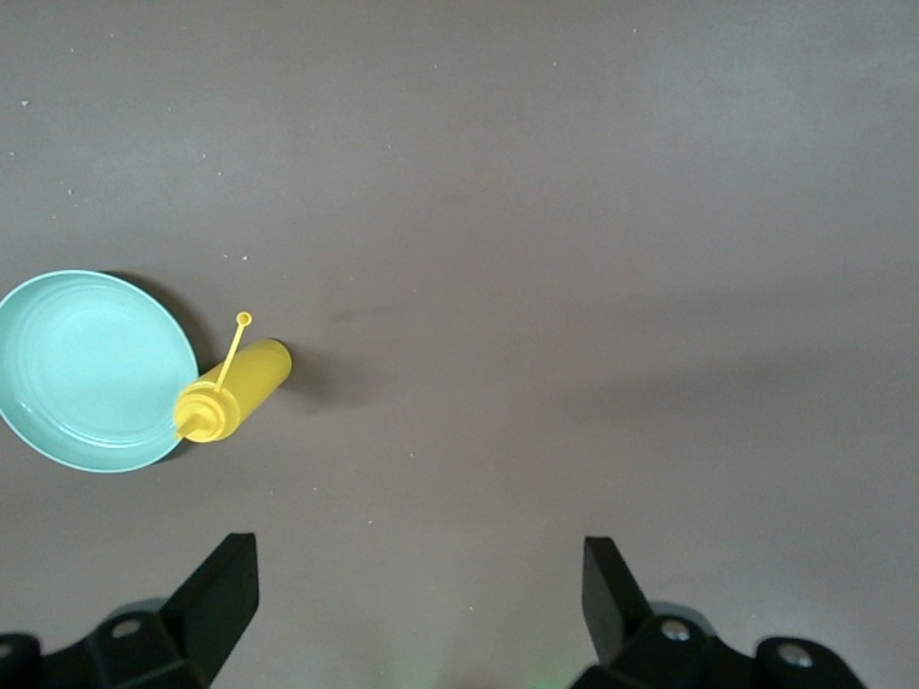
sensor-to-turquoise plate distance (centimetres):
53.4
